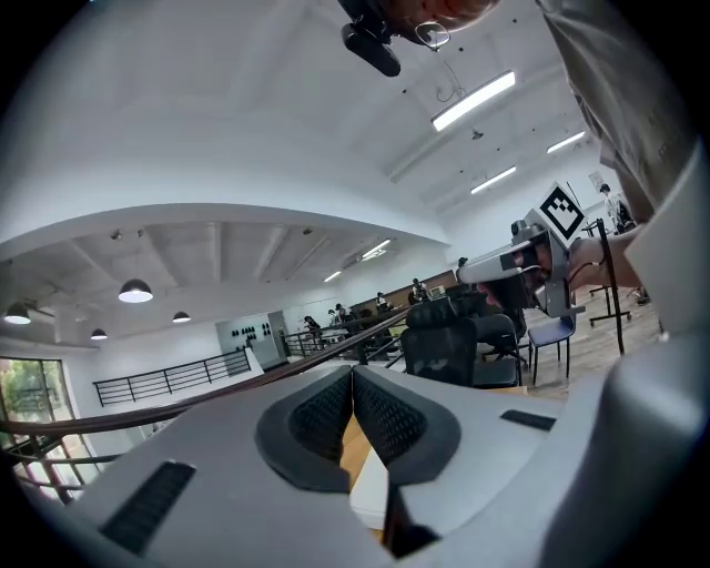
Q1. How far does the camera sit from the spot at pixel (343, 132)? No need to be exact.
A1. ~6 feet

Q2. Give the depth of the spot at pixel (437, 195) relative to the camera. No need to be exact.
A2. ~13 feet

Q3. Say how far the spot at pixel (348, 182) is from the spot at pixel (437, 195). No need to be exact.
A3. ~10 feet

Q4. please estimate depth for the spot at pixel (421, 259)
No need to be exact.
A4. ~16 feet

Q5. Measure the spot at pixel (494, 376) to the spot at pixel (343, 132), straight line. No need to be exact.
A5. ~11 feet

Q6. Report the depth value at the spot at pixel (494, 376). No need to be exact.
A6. ~3 feet

